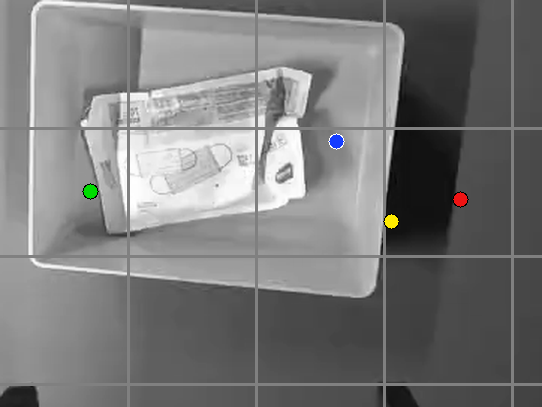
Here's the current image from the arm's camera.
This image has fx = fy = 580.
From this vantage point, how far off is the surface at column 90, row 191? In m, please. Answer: 0.612
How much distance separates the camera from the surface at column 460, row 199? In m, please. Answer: 0.609
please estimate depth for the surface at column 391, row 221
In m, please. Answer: 0.616
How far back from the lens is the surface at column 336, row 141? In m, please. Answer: 0.601
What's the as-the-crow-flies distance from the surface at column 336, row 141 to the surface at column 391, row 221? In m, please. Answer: 0.102
